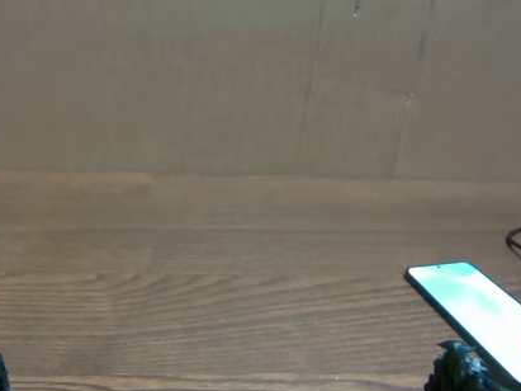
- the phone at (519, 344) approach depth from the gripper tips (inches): 7.1
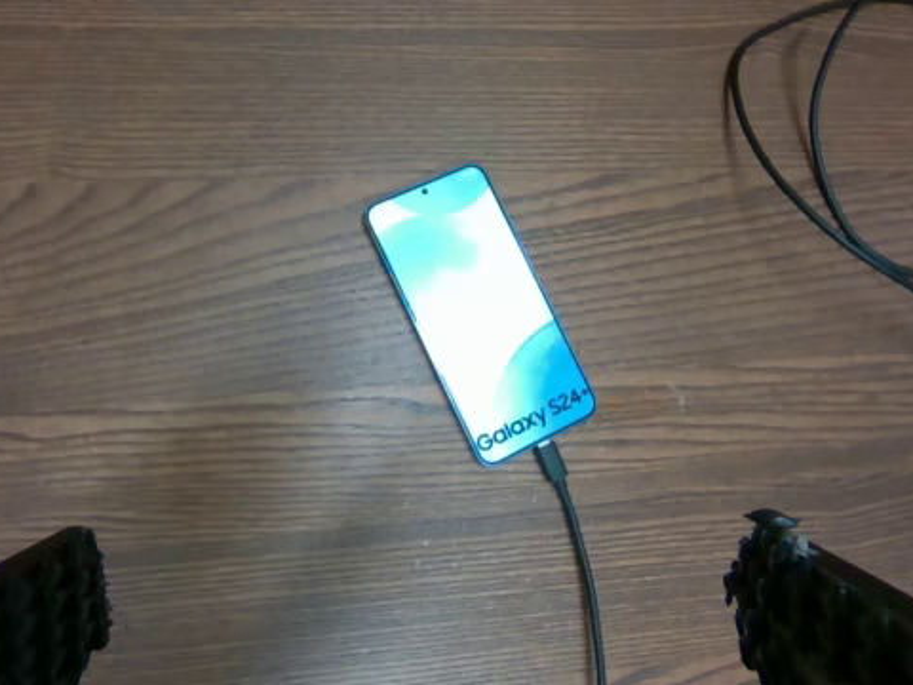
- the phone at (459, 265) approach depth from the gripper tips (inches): 10.1
